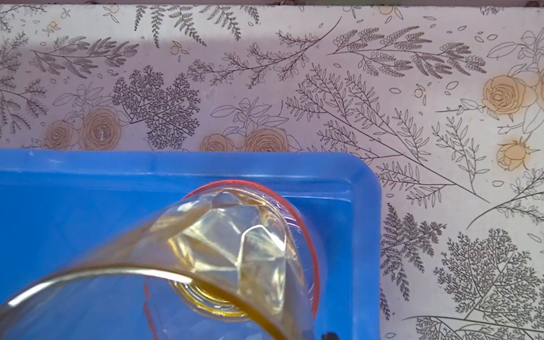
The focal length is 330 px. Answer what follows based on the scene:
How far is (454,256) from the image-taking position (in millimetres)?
211

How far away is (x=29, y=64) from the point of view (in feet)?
1.097

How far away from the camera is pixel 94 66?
0.314 metres

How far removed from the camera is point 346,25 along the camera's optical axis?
25.0cm

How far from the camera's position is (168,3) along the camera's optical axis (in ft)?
0.993

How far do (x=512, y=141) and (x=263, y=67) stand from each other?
0.188 metres

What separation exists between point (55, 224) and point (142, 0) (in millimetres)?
193

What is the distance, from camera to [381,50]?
0.786ft

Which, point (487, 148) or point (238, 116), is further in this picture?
point (238, 116)

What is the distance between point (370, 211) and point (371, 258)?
18 millimetres

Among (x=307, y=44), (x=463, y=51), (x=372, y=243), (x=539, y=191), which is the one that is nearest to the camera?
(x=372, y=243)

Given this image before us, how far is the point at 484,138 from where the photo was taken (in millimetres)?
212

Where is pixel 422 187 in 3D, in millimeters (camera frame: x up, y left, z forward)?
(-12, -106, 221)

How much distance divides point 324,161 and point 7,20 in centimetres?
36.2

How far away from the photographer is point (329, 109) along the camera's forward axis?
0.247m

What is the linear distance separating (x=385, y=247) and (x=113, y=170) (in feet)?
0.562

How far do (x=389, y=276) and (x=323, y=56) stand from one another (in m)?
0.159

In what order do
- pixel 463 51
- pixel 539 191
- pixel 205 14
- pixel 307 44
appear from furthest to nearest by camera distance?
pixel 205 14 > pixel 307 44 > pixel 463 51 > pixel 539 191

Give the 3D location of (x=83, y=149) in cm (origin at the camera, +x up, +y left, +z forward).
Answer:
(1.7, 15.8, 30.7)

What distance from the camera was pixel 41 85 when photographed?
328 mm

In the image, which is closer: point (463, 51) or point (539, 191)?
point (539, 191)

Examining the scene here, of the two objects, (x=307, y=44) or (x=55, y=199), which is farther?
(x=55, y=199)

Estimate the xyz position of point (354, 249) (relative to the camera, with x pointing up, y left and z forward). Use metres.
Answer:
(-0.031, -0.035, 0.137)
